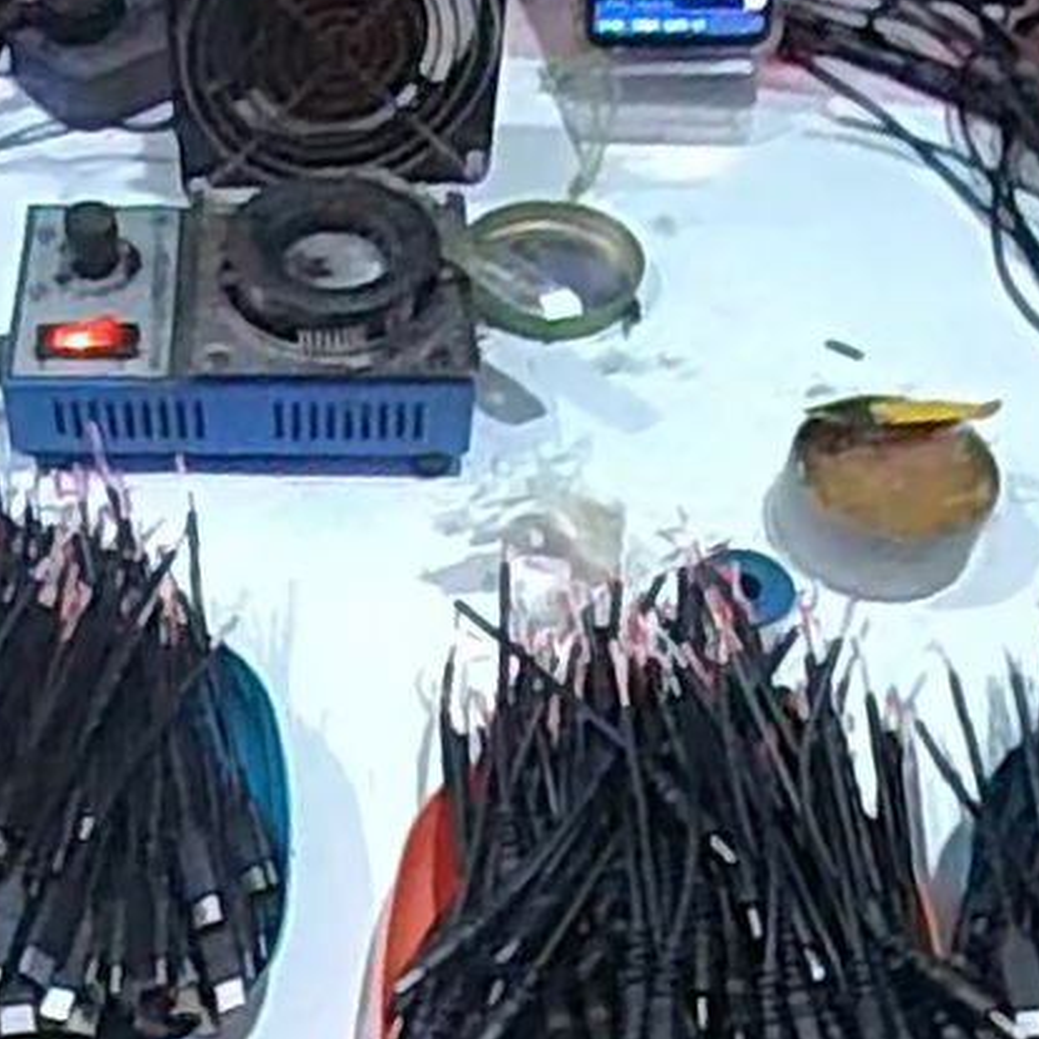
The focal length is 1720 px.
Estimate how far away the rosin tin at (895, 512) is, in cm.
54.9
